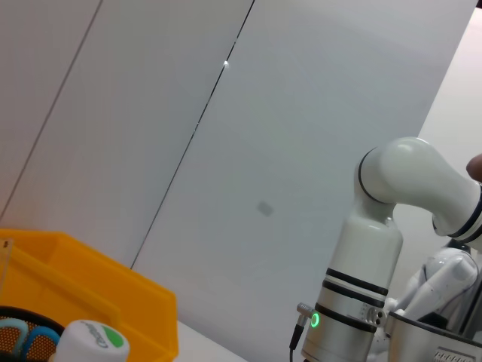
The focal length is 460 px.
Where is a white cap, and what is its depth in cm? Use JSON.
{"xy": [90, 339], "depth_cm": 21.0}
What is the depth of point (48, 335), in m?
0.376
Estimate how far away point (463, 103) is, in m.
2.435
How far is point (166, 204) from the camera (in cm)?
92.7
